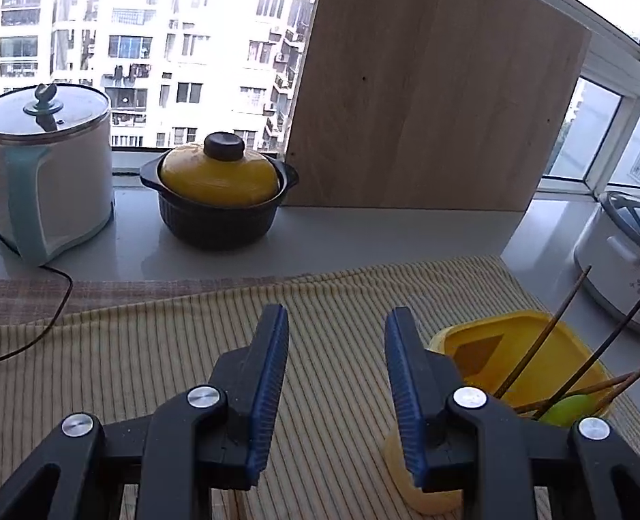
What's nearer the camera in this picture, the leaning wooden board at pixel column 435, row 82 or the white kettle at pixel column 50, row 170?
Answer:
The white kettle
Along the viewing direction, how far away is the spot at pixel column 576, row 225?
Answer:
85.6 centimeters
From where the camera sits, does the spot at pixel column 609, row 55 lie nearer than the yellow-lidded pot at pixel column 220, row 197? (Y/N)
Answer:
N
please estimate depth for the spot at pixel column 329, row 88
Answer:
53.1 centimeters
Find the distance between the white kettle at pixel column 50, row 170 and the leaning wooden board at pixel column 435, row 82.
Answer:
52.9 centimeters
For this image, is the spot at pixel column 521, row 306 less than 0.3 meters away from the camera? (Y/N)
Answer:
N
